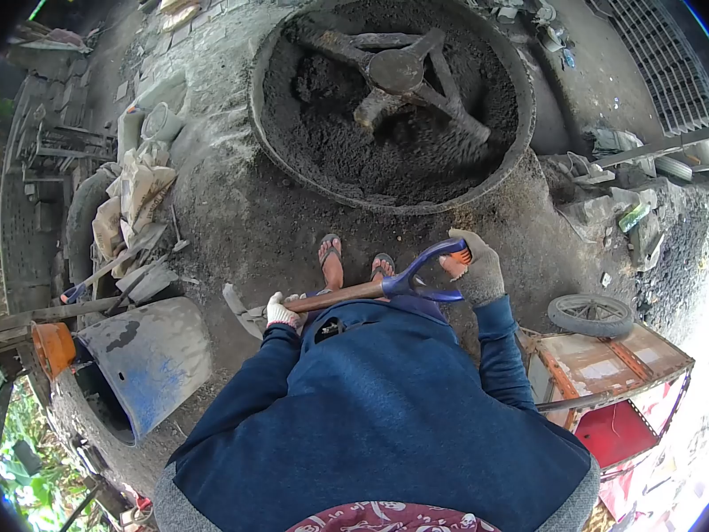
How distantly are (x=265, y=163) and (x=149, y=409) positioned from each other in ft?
4.42

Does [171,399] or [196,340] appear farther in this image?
[196,340]

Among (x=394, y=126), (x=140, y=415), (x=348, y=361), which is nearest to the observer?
(x=348, y=361)

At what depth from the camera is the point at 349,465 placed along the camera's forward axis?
154mm

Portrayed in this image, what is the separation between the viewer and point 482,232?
4.139ft

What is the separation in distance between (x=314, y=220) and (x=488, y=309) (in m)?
1.07

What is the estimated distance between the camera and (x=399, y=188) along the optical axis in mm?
1409

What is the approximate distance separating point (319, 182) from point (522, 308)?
126.0cm

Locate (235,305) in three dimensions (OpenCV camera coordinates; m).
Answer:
(-0.384, 0.127, 0.816)

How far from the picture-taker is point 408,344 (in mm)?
352

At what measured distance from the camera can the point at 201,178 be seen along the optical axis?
141.7cm

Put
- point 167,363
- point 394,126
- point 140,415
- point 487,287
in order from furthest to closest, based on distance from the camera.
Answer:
1. point 394,126
2. point 167,363
3. point 140,415
4. point 487,287

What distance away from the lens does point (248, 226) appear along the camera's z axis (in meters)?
1.36

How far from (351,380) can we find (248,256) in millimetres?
1250

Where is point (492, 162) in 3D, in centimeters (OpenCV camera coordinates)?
(72.1, -54.1, 122.2)

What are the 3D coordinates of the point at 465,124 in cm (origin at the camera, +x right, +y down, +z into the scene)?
(56.7, -72.7, 118.1)

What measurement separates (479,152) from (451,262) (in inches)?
42.83

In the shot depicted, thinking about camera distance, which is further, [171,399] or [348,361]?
[171,399]

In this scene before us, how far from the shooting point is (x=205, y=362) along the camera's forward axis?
4.230 ft

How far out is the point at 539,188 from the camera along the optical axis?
122.4 centimetres

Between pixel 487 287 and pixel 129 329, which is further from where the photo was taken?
pixel 129 329

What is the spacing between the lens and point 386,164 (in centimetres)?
141.8

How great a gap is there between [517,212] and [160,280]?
83.50 inches
